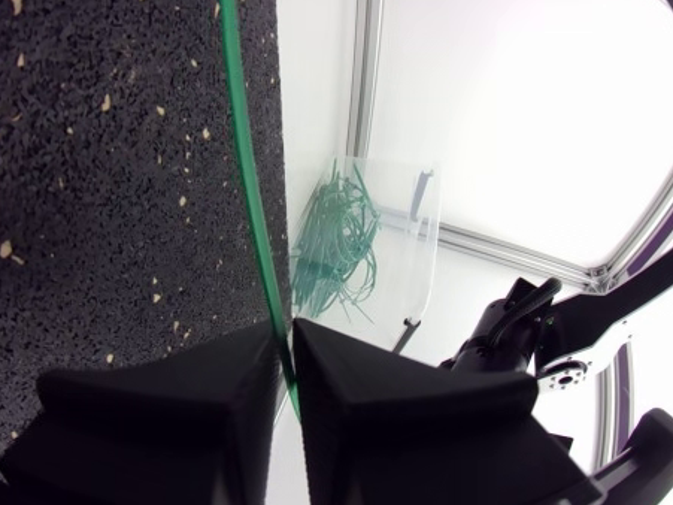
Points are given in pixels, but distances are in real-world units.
Input: If I drew a straight line from the point at [545, 150] to the point at [579, 257], how long would it be?
Output: approximately 0.352 m
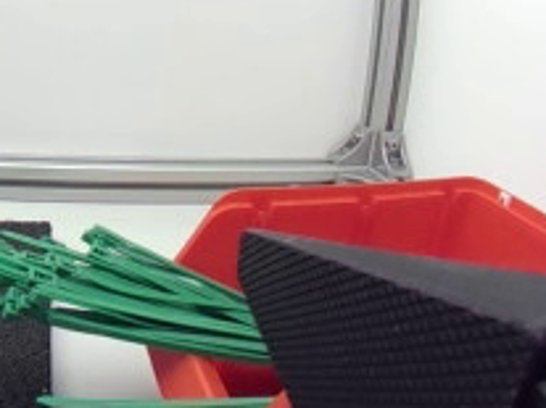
Input: If I drew a straight line from the point at [357, 280] to the point at [167, 211], how long would it be?
Output: approximately 0.539 m
